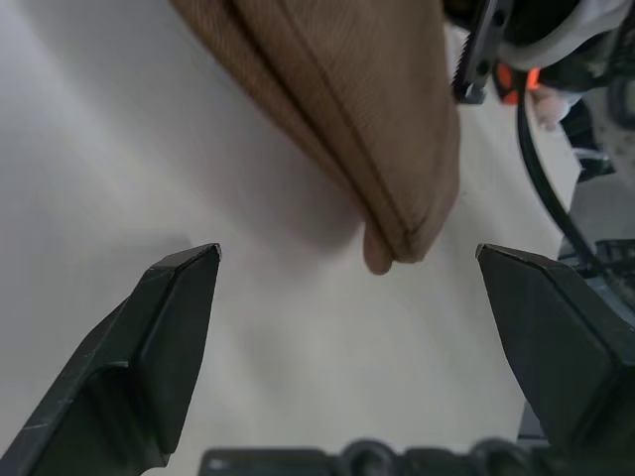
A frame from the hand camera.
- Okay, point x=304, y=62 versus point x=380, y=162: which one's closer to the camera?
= point x=304, y=62
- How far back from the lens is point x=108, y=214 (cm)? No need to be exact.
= 11
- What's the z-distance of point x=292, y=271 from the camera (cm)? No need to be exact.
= 15
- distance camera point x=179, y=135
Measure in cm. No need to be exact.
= 13
